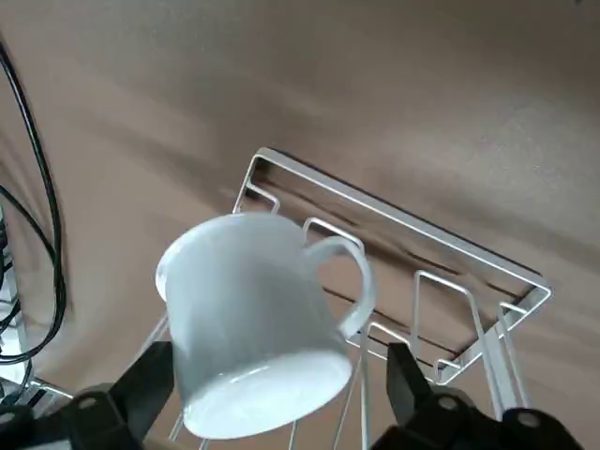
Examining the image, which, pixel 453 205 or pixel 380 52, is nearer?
pixel 380 52

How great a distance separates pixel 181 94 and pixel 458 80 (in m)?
0.171

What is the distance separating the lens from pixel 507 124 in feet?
0.679

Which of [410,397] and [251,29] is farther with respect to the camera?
[251,29]

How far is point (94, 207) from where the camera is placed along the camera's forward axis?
12.27 inches

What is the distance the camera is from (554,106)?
0.197 m

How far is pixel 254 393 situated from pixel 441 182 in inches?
6.88

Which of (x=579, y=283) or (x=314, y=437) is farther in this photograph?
(x=314, y=437)

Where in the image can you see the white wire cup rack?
[403,234]

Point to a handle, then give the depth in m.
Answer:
(367, 288), 0.171 m

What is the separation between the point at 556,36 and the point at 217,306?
0.680ft

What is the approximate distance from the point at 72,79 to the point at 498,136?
0.281 metres

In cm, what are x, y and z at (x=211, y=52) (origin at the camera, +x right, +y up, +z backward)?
(-5.5, 10.9, -22.0)

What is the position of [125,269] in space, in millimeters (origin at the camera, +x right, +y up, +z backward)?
(-169, -38, -347)

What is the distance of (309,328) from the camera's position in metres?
0.133

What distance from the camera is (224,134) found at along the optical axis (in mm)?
248

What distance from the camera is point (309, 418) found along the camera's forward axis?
0.421 m

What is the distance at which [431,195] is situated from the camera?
0.789 ft

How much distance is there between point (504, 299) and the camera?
273 millimetres
